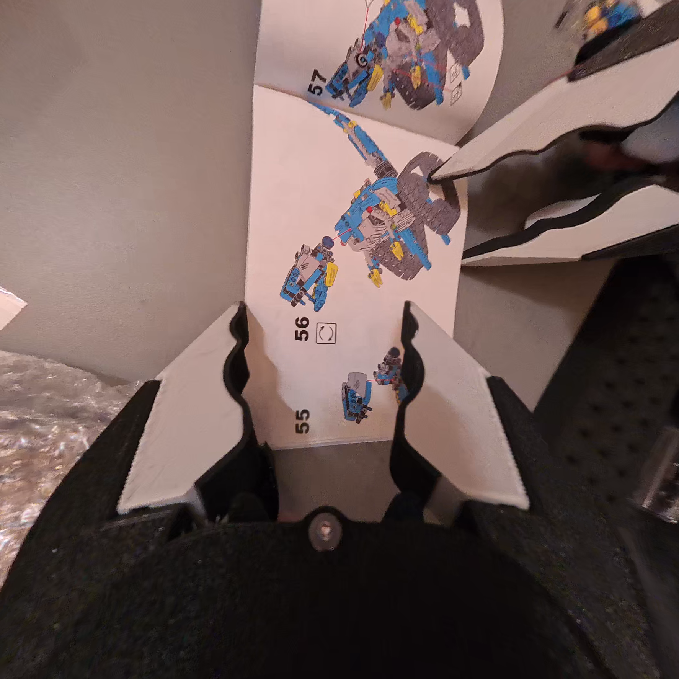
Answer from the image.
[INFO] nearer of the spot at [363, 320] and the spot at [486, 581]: the spot at [486, 581]
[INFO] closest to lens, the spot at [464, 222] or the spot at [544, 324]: the spot at [464, 222]
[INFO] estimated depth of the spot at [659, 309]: 252mm
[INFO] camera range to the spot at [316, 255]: 165mm
